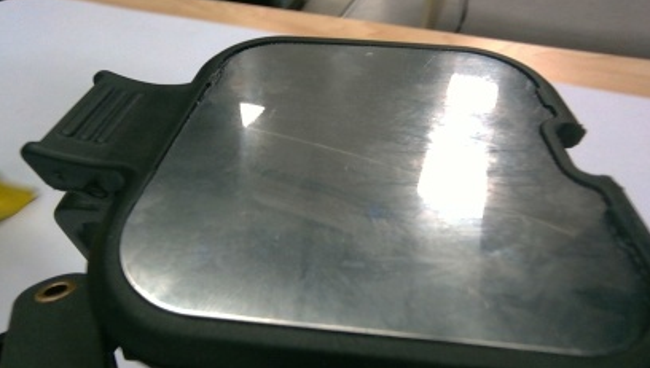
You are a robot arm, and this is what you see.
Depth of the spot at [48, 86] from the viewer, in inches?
Its depth is about 11.0 in.

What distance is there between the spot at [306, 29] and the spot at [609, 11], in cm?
They're about 148.0 cm apart.

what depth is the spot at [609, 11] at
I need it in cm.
I'd say 125.6 cm.

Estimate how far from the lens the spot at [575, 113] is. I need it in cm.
Around 21.7 cm.

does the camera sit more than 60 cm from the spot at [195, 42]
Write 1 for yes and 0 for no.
0

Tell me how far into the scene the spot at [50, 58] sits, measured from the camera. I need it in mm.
The depth is 308 mm.

